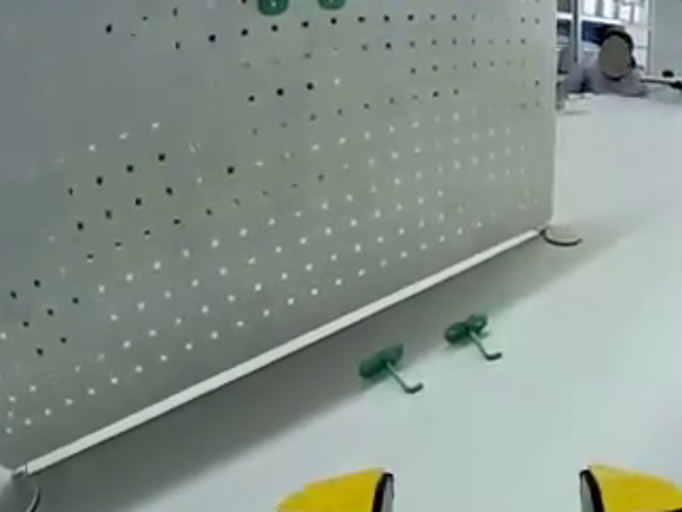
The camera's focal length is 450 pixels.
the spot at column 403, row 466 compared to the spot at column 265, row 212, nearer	spot at column 403, row 466
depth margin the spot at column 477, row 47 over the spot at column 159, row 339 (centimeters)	5
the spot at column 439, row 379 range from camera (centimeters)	35
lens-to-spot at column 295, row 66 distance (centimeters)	34
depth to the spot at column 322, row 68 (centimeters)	35
